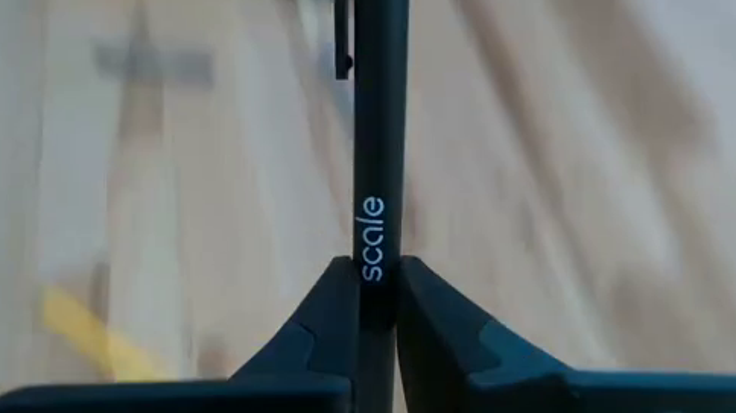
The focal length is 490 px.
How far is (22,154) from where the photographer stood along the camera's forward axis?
289mm

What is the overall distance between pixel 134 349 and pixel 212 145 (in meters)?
0.12

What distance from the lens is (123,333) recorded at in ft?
0.78

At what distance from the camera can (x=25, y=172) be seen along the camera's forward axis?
0.28m

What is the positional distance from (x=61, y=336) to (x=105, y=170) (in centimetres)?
9.4

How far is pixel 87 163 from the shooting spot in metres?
0.28

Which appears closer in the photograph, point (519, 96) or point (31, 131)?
point (519, 96)

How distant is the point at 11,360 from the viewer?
24.1 cm

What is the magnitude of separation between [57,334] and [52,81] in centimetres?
17.1

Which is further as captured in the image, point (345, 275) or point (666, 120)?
point (666, 120)

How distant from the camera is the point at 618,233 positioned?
0.746 feet

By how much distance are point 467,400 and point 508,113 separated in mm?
220

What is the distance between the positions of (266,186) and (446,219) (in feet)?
0.31

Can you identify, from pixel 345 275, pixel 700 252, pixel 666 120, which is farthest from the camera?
pixel 666 120

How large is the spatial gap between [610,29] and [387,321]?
24.3 cm

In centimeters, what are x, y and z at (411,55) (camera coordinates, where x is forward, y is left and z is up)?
(27.8, -2.4, 8.6)

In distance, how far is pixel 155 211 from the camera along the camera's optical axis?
0.26m

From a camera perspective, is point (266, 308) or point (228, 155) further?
point (228, 155)

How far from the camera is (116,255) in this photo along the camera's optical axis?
255 millimetres

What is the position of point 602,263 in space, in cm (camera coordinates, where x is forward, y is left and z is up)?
(22.3, -10.3, -2.5)

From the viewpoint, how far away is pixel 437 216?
0.24 m

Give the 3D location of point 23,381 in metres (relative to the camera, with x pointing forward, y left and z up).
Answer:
(0.236, 0.174, -0.089)

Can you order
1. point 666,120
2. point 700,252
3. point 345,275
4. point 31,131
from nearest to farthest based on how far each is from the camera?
point 345,275 < point 700,252 < point 666,120 < point 31,131
